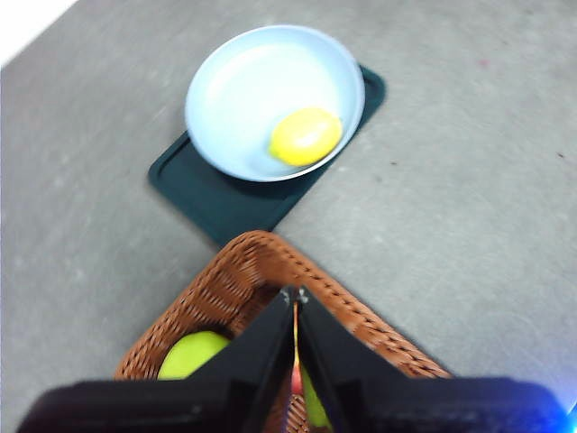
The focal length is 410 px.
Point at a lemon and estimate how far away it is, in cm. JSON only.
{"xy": [309, 133], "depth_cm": 41.7}
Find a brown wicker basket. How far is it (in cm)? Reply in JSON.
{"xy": [257, 263], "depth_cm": 39.3}
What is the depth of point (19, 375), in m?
0.43
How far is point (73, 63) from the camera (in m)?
0.57
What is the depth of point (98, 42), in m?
0.58
